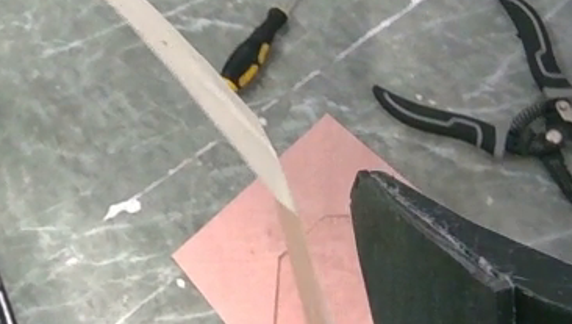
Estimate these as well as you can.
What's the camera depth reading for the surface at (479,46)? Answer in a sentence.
That's 53.6 cm.
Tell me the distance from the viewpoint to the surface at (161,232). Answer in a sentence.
I'd say 53.6 cm.
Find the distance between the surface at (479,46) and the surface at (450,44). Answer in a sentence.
My estimate is 2.0 cm.
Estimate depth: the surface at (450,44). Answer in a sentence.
I'd estimate 54.2 cm.
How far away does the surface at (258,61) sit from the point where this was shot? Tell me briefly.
Estimated at 56.1 cm.
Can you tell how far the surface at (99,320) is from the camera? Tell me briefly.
About 51.8 cm from the camera.
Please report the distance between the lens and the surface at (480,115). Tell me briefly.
Roughly 51.4 cm from the viewpoint.
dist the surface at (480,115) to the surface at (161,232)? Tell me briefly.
Just about 25.5 cm.
